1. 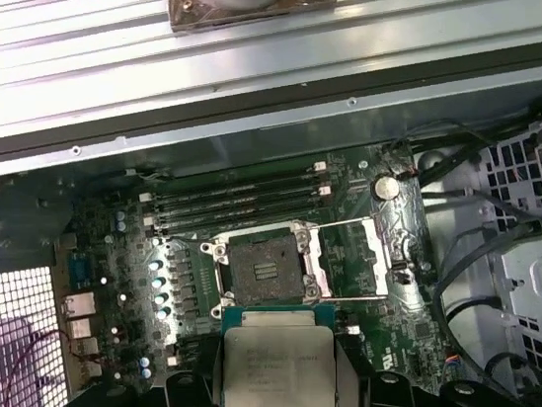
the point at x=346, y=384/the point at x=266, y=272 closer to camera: the point at x=346, y=384
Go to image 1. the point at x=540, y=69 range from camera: 19.5 cm
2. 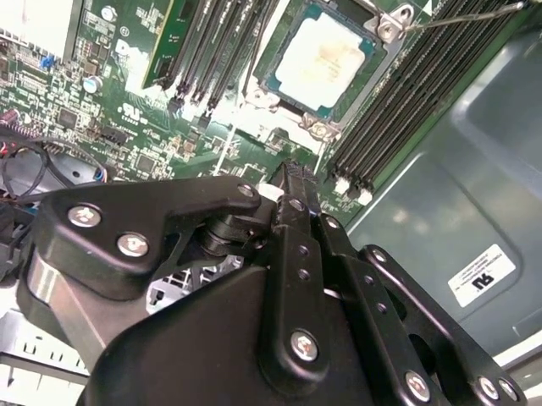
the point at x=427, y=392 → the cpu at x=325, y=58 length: 17.9 cm
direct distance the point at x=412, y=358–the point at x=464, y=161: 15.6 cm
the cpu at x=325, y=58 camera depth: 19.6 cm
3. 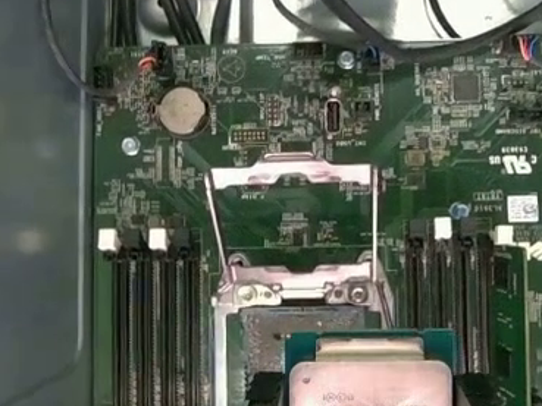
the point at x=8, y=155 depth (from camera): 20.3 cm
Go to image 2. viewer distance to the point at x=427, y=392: 6.5 cm
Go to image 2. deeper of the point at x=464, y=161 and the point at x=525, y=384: the point at x=464, y=161
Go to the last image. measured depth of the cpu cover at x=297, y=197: 25.1 cm
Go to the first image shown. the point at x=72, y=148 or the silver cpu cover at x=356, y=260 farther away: the silver cpu cover at x=356, y=260
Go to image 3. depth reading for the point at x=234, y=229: 25.4 cm
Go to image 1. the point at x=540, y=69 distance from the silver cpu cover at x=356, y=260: 19.1 cm
